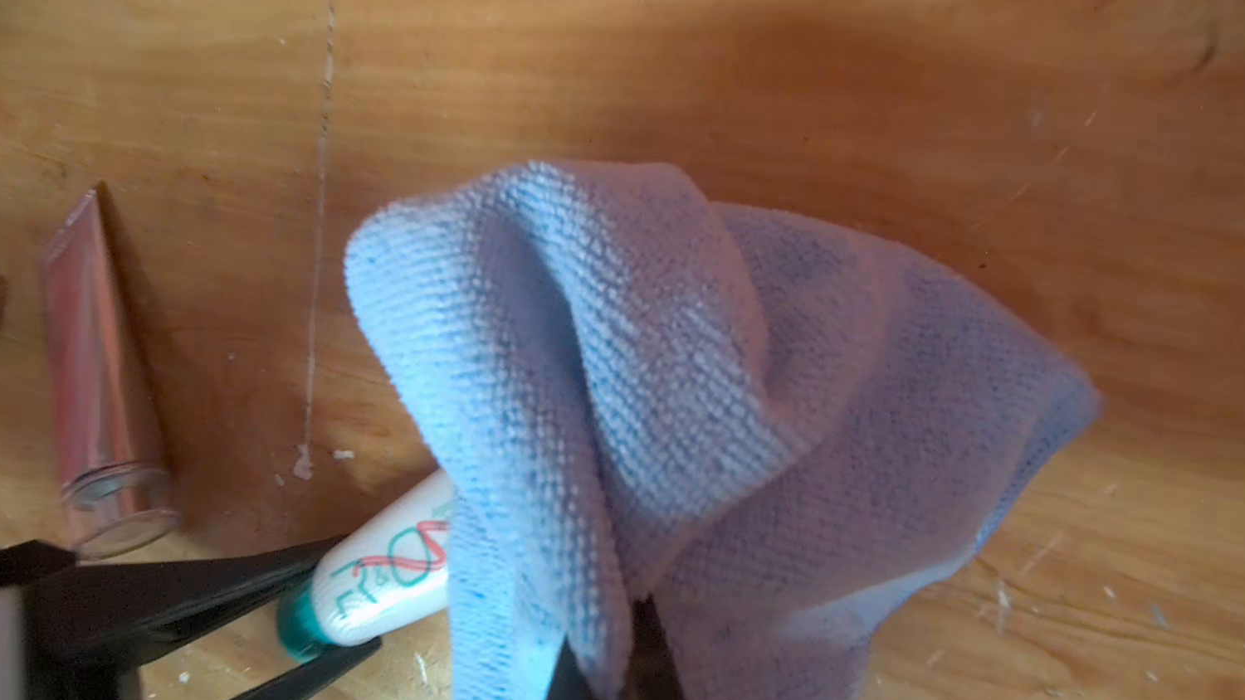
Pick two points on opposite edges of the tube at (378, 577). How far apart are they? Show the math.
Actual span ≈ 3.2 cm
Opposite edges: (348, 537), (412, 622)
Span in the image = √((412 - 348)² + (622 - 537)²) = 106 px
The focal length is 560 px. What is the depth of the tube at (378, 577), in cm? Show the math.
Depth = focal length · actual span / span in the image = 560 · 3.2 / 106 = 16.9 cm
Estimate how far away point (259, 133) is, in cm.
24.0
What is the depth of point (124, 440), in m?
0.230
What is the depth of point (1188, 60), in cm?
13.2
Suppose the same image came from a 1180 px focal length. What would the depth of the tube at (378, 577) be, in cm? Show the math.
Depth = focal length · actual span / span in the image = 1180 · 3.2 / 106 = 35.6 cm
